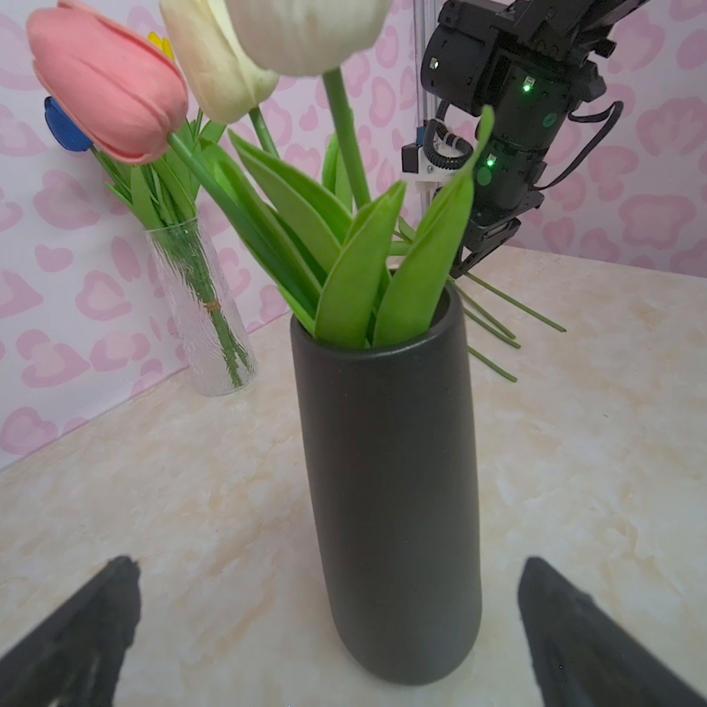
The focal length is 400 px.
Q: To get the vase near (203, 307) more centred, should the arm rotate the camera a bit left?
A: yes
Q: As the camera sees it, are both 'the gripper isn't left of the vase' and 'the vase isn't right of the gripper' true?
A: yes
